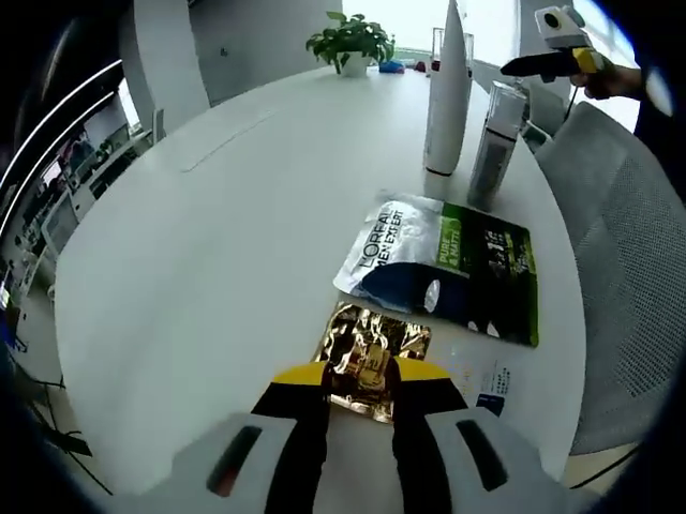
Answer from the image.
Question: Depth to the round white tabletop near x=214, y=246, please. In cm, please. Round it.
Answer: 19 cm

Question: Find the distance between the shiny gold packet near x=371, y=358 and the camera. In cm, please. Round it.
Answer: 13 cm

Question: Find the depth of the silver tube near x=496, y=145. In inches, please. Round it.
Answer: 5 in

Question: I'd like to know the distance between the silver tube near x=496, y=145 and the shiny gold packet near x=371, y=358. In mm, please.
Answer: 186 mm

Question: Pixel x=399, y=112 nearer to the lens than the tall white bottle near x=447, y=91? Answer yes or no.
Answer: no

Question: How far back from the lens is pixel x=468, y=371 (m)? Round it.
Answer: 0.11 m

